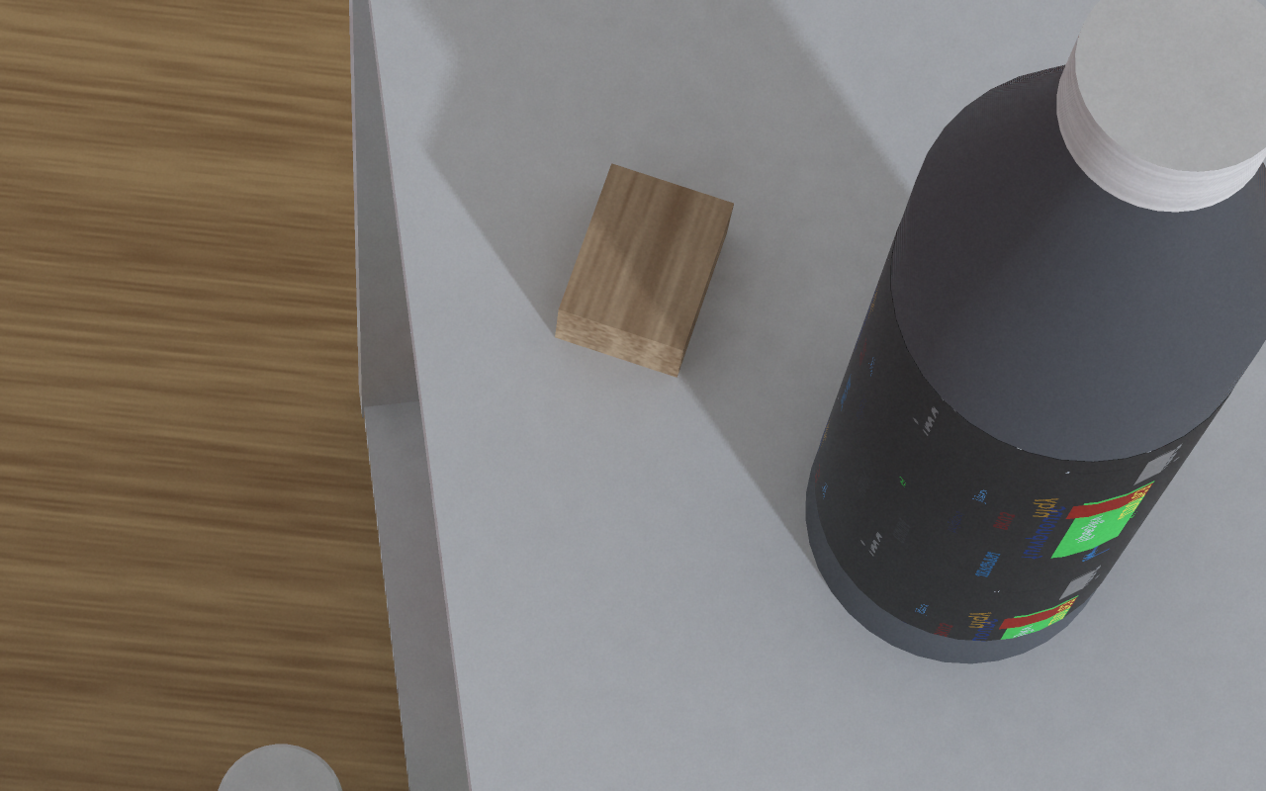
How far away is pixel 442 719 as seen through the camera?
90.8 cm

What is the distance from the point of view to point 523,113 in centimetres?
62.8

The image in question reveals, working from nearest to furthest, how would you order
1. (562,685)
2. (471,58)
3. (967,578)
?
(967,578), (562,685), (471,58)

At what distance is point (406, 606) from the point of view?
3.014 ft

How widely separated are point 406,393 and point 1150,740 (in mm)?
383

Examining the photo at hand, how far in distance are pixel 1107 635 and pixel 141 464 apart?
0.41m

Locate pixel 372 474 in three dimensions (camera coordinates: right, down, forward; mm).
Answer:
(-75, 23, 932)

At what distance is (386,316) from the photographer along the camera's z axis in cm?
87.7

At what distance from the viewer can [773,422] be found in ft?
2.00

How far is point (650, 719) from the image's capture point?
1.924ft

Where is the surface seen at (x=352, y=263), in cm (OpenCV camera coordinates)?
(-8.4, -3.9, 96.5)

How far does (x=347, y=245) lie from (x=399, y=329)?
0.284 feet

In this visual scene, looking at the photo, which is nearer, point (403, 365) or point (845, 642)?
point (845, 642)

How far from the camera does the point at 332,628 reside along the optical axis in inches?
36.38

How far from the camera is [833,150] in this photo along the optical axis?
630 millimetres

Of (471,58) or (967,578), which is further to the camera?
(471,58)

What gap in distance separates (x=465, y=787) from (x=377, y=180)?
19.5cm
